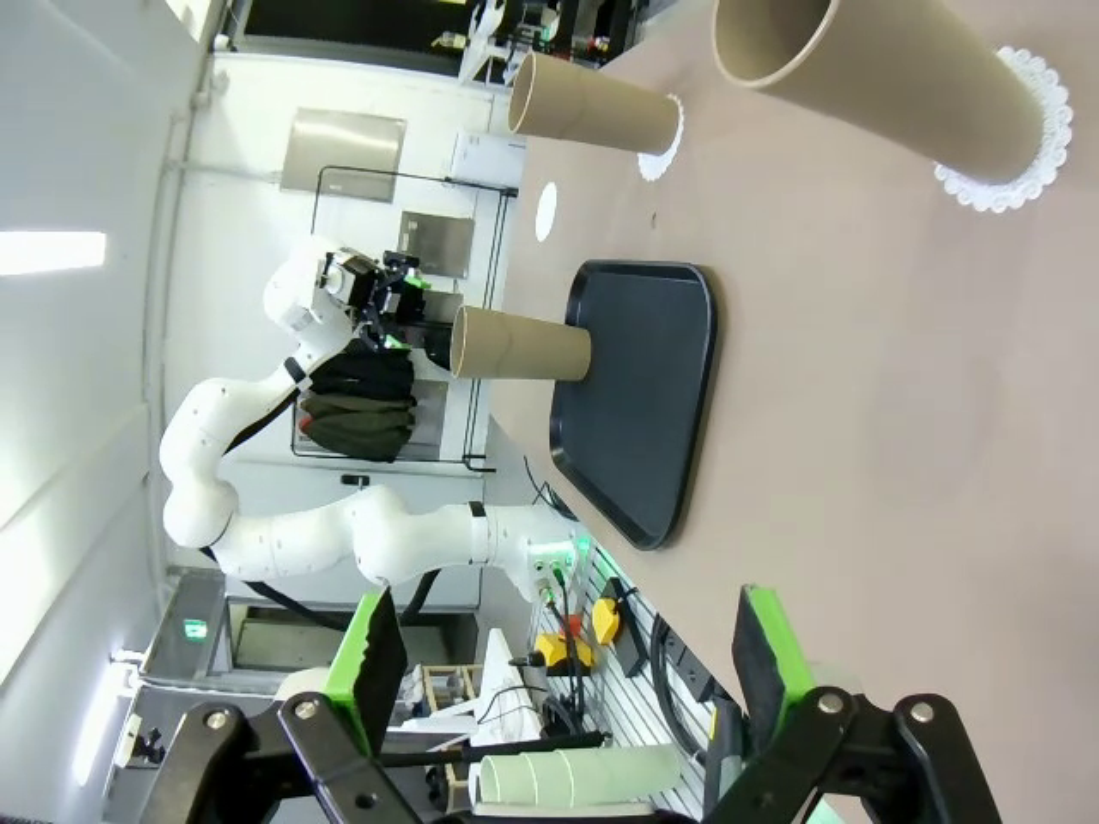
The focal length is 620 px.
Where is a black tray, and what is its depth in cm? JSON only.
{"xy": [624, 424], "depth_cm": 64.7}
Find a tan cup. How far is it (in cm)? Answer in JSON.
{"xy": [493, 344], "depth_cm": 68.2}
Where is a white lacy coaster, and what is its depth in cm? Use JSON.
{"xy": [974, 196], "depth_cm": 25.7}
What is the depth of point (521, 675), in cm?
119.6
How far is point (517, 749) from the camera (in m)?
0.734
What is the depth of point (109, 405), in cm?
296.4
